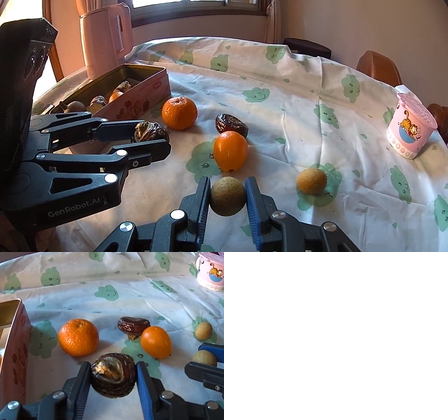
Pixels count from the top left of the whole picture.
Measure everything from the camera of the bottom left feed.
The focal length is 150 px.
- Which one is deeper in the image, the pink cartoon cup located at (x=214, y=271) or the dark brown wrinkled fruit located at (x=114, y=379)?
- My answer is the pink cartoon cup.
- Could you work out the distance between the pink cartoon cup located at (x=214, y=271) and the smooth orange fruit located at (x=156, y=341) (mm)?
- Somewhere around 296 millimetres.
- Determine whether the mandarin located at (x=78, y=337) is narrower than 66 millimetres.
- Yes.
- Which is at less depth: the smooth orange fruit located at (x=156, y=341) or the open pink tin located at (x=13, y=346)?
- Going with the open pink tin.
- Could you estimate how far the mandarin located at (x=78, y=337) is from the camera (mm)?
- Roughly 157 millimetres.
